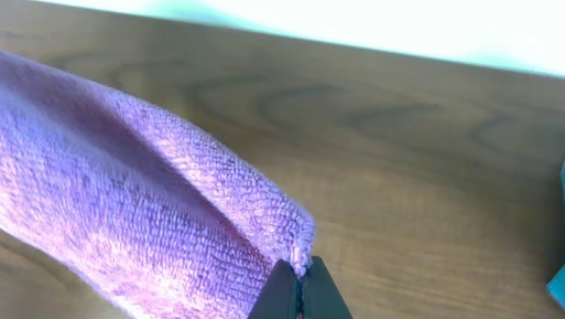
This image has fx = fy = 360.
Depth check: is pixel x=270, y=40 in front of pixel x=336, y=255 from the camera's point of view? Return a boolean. False
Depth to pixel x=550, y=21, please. 366 mm.
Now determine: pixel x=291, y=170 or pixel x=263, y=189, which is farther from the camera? Pixel x=291, y=170.
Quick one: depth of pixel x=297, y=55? 446 mm.
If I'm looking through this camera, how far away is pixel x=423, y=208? 355 mm.
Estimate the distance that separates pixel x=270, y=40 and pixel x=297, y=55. 45 mm.
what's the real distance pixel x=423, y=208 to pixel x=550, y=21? 243 mm.
